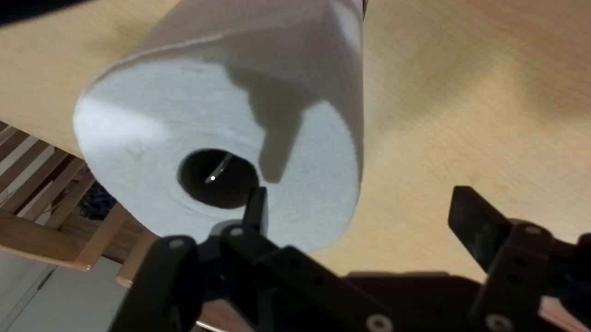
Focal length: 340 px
The table at [461, 115] is at a depth of 44.1 centimetres.
The core at [201, 180] sits 17.9 centimetres from the camera.
The distance from the camera to point [435, 311] comes out to 8.4 centimetres.
Measured from the camera, the tissue roll at [221, 125] is 14.4 centimetres away.
